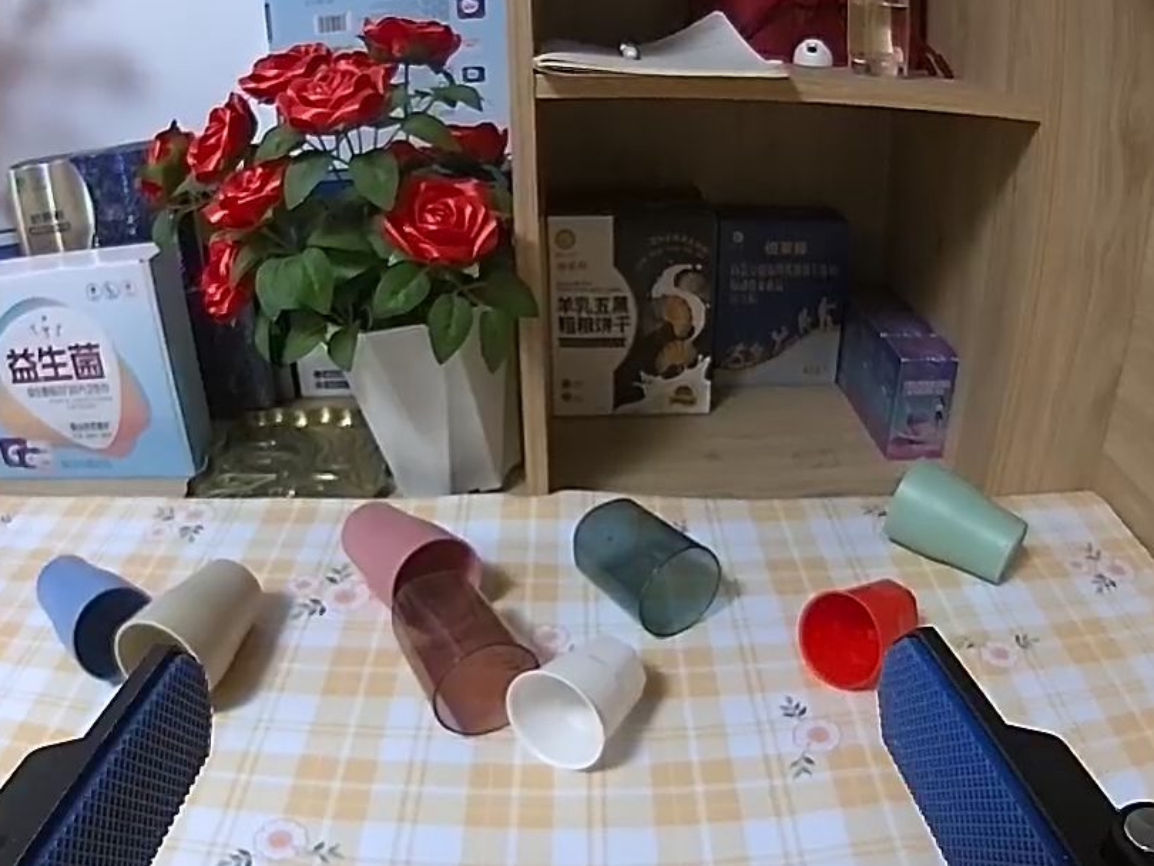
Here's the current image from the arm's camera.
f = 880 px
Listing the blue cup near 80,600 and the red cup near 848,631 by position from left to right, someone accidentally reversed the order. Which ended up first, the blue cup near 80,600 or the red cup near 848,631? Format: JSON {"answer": "the red cup"}
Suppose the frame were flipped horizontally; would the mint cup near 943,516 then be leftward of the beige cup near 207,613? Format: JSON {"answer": "yes"}
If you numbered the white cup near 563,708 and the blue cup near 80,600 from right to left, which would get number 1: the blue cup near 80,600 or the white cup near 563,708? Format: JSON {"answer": "the white cup"}
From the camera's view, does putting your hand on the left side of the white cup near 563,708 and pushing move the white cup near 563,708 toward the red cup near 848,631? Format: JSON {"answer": "yes"}
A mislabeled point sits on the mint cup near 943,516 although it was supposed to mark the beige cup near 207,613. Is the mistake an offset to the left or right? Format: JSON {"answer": "right"}
